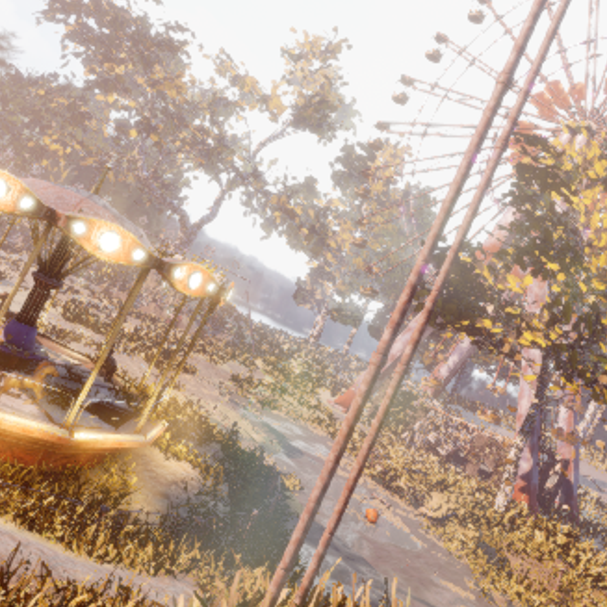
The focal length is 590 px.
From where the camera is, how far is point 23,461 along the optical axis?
11484 mm

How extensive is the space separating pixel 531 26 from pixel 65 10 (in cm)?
5481

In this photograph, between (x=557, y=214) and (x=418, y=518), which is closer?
(x=418, y=518)

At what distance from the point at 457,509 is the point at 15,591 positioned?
23.2m

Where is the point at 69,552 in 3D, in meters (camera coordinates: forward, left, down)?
(9.53, 3.46, 3.64)

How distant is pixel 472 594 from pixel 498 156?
15.4 meters

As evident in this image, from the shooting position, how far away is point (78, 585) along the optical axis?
24.0 ft

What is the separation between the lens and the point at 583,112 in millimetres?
44681

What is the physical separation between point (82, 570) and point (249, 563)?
14.6 ft

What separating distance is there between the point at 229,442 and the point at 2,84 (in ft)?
255

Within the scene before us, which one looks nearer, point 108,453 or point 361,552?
point 108,453

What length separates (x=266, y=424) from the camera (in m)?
30.6

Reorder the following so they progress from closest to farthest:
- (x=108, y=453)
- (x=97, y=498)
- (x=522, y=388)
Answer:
1. (x=97, y=498)
2. (x=108, y=453)
3. (x=522, y=388)

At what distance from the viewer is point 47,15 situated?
174 ft

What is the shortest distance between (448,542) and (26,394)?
17.2 metres

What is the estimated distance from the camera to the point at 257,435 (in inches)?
1044

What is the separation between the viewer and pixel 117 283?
50463 millimetres

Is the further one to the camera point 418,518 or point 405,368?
point 418,518

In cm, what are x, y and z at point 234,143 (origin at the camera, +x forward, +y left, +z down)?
(6645, 760, -1847)

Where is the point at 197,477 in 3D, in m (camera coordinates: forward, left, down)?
(13.60, 2.25, 3.71)

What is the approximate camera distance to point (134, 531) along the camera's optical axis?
1162 cm

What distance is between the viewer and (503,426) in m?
78.1

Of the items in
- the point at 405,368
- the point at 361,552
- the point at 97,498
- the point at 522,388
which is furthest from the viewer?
the point at 522,388
